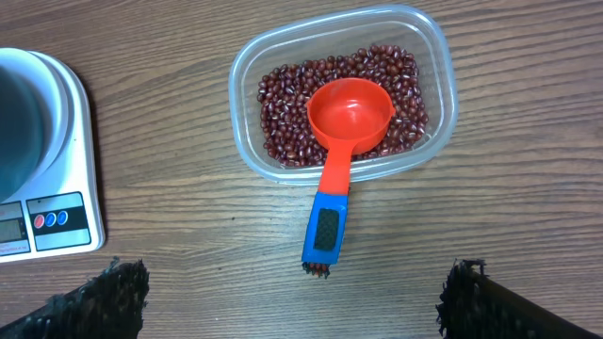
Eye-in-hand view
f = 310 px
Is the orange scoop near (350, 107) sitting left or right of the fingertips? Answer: Right.
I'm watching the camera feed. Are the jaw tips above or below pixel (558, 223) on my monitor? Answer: The jaw tips appear below pixel (558, 223) in the photo.
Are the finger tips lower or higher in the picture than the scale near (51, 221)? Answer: The finger tips are lower in the picture.
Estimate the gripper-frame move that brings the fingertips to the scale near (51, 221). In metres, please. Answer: You'd move 0.258 metres to the left, 0.110 metres down and 0.189 metres forward.
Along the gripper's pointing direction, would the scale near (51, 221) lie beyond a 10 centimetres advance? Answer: Yep
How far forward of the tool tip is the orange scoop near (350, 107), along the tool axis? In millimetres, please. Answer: About 186 millimetres, forward only.
